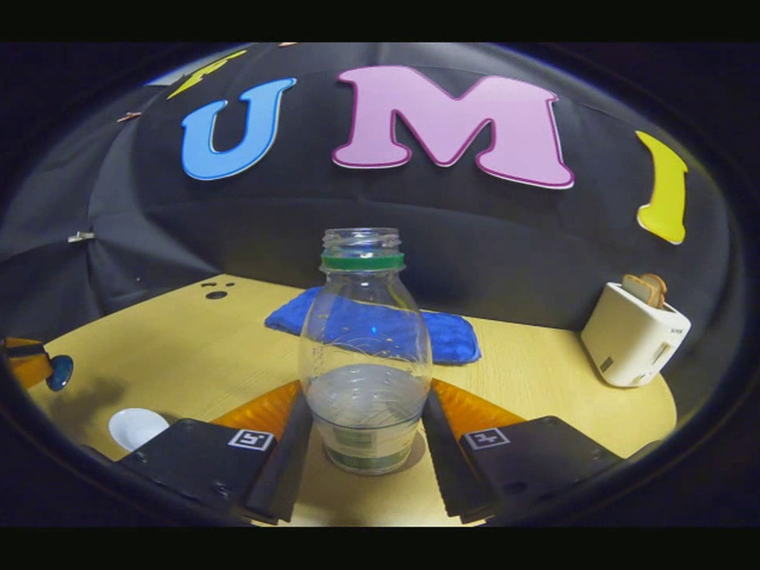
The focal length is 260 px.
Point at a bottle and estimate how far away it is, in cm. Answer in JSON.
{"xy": [366, 345], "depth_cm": 10.0}
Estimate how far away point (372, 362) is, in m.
0.101
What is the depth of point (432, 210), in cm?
41.1
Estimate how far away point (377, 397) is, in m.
0.102
